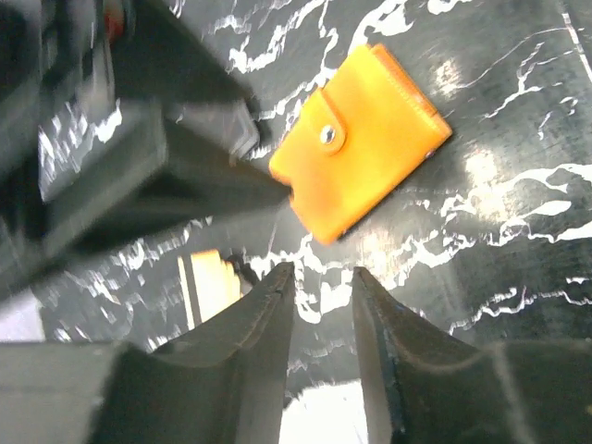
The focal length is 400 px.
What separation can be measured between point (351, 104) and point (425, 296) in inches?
4.86

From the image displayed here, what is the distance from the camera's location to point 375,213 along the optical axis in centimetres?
25.2

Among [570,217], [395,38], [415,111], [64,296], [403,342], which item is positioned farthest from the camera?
[64,296]

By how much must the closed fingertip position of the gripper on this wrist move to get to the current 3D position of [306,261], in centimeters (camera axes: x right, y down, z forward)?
(-0.1, 0.9, 14.0)

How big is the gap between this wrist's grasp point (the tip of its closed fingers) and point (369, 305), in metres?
0.05

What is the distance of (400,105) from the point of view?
0.22m

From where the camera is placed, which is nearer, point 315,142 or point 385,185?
point 385,185

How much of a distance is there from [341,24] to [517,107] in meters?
0.12

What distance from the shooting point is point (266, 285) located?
0.387 feet

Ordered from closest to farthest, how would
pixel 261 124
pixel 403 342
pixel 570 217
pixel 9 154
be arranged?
pixel 403 342
pixel 9 154
pixel 570 217
pixel 261 124

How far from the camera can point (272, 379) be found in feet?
0.32

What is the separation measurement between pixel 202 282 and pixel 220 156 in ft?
0.71

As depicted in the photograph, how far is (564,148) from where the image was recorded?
0.18 m

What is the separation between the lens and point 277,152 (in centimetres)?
28.0

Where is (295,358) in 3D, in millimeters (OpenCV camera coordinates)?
(0, 103, 302)

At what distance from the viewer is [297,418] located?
0.915 feet

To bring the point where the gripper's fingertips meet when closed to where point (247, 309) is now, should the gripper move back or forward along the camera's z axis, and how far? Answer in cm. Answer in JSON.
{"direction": "back", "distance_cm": 5.0}

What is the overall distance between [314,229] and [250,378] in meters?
0.20

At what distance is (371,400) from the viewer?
87 millimetres

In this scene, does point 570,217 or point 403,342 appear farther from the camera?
point 570,217

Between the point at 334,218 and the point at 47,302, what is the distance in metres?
0.51

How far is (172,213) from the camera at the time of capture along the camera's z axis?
0.481 ft

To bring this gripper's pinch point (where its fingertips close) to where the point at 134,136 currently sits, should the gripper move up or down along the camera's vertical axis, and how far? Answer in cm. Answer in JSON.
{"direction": "up", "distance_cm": 4.4}

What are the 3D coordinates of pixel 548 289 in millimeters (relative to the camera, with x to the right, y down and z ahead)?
(128, 34, 192)

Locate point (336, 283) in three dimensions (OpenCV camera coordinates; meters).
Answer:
(0.028, 0.042, 0.275)

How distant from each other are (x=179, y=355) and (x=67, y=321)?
569 mm

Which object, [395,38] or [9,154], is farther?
[395,38]
